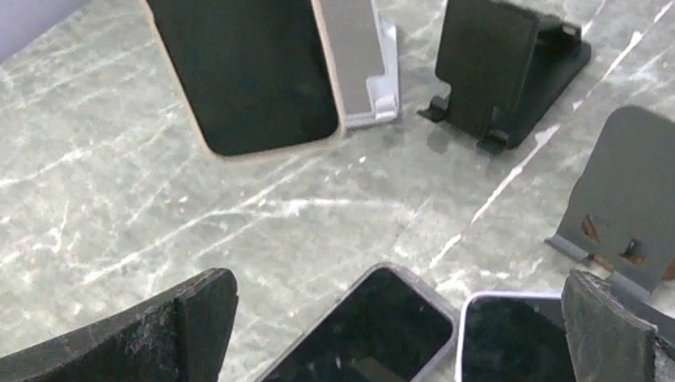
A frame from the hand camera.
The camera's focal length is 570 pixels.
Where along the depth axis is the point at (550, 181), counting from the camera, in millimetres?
377
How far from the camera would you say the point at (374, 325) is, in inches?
13.7
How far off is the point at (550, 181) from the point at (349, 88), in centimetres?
16.2
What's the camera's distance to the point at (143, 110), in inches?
21.1
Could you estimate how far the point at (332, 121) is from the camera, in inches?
10.9
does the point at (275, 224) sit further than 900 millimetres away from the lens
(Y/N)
N
